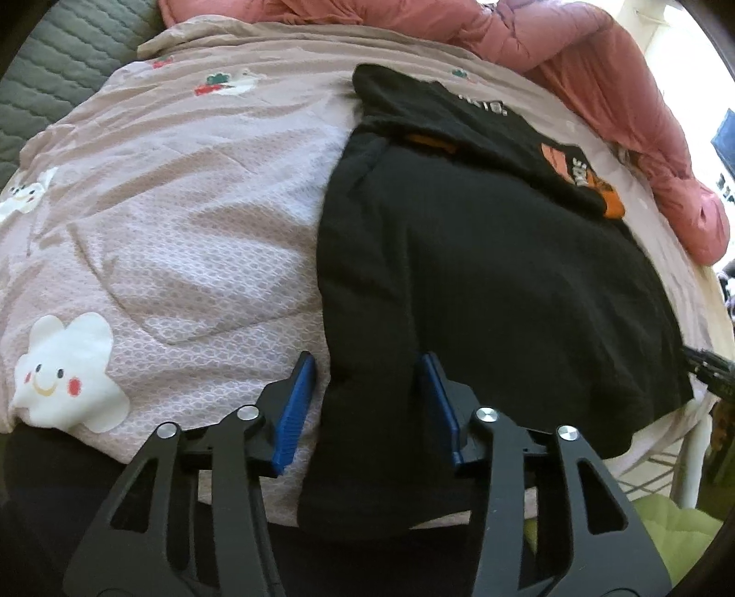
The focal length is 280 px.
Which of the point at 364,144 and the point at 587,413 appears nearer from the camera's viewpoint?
the point at 587,413

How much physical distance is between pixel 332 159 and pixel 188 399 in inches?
6.48

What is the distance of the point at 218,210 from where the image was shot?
126 millimetres

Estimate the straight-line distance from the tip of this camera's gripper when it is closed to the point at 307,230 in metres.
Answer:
0.072

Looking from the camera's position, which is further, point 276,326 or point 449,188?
point 449,188

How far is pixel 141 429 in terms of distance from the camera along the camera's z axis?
3.11 inches

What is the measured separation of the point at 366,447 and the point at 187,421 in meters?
0.072

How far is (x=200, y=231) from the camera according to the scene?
0.120 m

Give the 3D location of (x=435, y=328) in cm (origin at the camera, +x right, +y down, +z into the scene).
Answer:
(3.0, 1.5, 12.1)

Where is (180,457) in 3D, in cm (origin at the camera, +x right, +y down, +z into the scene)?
(-5.1, 4.4, 5.4)

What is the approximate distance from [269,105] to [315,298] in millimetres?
232

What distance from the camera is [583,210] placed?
0.765ft

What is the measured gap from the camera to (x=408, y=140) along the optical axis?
0.684 feet

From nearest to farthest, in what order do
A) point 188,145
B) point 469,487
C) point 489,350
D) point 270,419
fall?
point 270,419 → point 469,487 → point 489,350 → point 188,145

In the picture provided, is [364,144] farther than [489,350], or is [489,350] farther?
[364,144]

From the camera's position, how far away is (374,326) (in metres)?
0.113

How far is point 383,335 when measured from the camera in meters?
0.112

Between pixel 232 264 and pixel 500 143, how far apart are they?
0.256 meters

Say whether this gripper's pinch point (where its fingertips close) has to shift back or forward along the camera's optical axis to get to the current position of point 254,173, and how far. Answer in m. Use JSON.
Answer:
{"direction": "forward", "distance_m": 0.029}

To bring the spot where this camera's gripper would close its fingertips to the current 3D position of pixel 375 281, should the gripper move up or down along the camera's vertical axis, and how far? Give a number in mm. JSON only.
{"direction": "up", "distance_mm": 40}

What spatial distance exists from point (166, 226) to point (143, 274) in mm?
31

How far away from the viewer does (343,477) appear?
88mm

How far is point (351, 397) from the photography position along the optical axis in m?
0.100

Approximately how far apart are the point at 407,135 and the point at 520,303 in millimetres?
161

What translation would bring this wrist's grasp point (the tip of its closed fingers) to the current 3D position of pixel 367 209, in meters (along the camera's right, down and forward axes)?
(0.000, -0.078, 0.012)

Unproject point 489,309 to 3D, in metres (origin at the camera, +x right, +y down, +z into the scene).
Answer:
(0.060, 0.008, 0.131)

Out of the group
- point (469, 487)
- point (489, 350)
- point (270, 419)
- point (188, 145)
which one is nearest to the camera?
point (270, 419)
